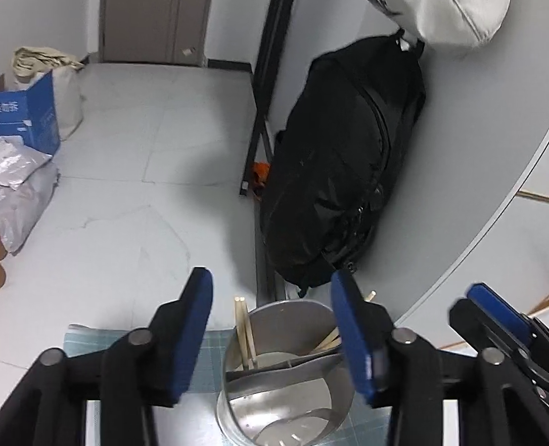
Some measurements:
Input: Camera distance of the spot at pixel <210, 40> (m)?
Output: 2.013 metres
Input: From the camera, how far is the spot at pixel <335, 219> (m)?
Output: 0.471 metres
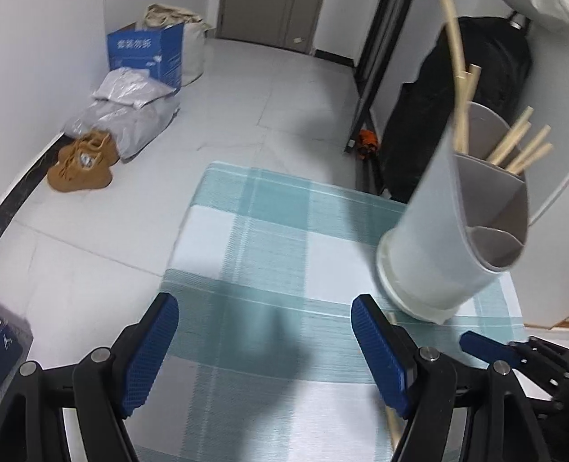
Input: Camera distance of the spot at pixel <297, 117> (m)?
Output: 1.254 metres
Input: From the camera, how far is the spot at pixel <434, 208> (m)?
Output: 0.182 metres
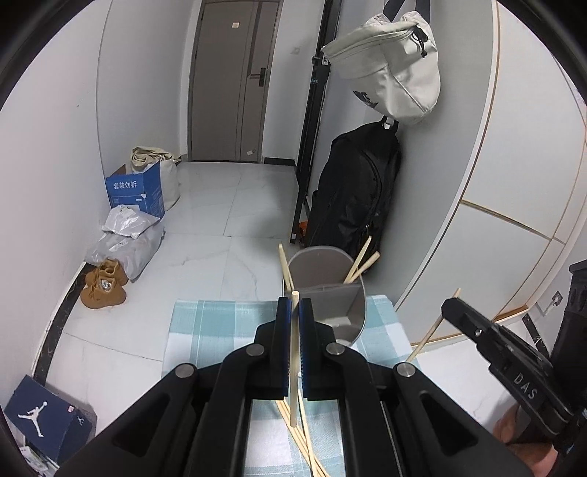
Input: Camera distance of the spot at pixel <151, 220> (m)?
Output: 1.059 metres
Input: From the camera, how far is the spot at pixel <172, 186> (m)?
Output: 1.372 metres
